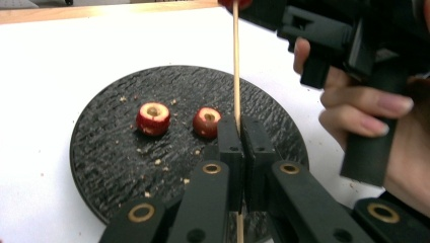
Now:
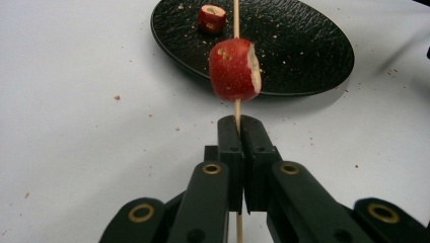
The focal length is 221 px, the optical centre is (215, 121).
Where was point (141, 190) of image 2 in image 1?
out of view
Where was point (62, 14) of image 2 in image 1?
out of view
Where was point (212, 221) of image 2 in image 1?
on the gripper
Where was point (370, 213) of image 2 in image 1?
on the gripper
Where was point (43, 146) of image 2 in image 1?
out of view
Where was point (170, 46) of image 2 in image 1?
[87, 167]
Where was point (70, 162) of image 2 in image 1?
out of view
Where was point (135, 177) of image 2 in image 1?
out of view
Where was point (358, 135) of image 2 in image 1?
out of view
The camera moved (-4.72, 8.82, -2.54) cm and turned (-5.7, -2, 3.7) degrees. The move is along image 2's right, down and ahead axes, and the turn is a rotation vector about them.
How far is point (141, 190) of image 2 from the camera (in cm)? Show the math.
Match in image 1: out of view, so can't triangulate
Depth by eye ≈ 13.1 cm
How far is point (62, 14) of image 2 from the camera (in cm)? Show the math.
Match in image 1: out of view, so can't triangulate
Depth by eye ≈ 23.7 cm
